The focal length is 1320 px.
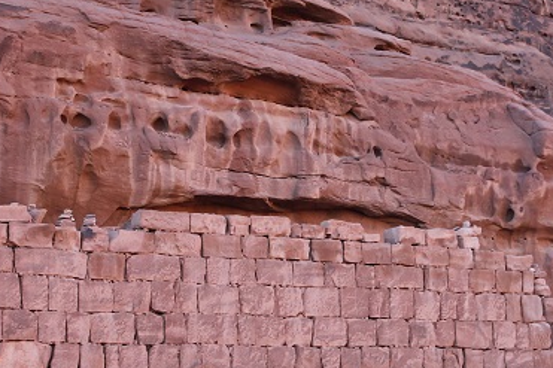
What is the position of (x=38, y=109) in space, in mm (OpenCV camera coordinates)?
(-2830, -886, 16038)

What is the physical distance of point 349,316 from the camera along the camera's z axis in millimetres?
15529

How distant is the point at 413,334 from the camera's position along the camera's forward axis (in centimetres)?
1597

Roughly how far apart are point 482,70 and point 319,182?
695 inches

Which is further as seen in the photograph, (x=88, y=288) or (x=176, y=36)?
(x=176, y=36)

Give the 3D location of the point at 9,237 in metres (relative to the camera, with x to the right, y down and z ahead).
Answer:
(-2.71, 0.55, 13.73)

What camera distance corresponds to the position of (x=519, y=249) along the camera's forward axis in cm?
1960

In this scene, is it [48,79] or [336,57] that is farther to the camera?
[336,57]

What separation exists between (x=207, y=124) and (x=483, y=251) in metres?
3.92

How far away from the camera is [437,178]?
62.1 feet

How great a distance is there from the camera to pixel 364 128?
18.5m

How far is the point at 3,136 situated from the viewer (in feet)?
52.2

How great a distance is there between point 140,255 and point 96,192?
92.3 inches

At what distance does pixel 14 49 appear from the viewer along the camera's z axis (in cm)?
1589

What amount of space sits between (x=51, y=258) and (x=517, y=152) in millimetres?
8377

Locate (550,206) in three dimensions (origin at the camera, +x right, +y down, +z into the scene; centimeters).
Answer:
(417, 34, 1988)

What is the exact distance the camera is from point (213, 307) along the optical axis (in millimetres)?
14622

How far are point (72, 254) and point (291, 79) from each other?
4947mm

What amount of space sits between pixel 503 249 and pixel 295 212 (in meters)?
3.41

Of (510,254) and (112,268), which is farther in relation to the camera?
(510,254)

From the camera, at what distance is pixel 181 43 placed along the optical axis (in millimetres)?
17090
